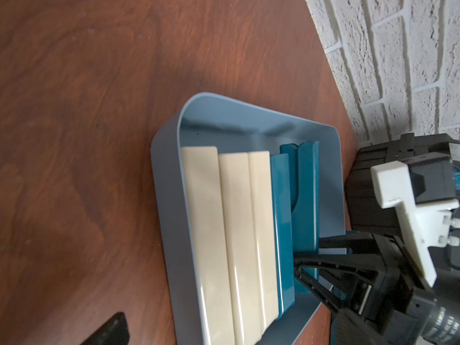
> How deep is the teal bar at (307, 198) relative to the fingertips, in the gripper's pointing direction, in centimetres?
13.9 centimetres.
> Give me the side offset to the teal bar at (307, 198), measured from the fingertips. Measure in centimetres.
Right 7.7 centimetres.
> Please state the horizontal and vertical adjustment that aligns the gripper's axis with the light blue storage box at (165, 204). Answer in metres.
Left 0.041 metres / up 0.027 metres.
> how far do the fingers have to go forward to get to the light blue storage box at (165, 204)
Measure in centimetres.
4.6 centimetres.
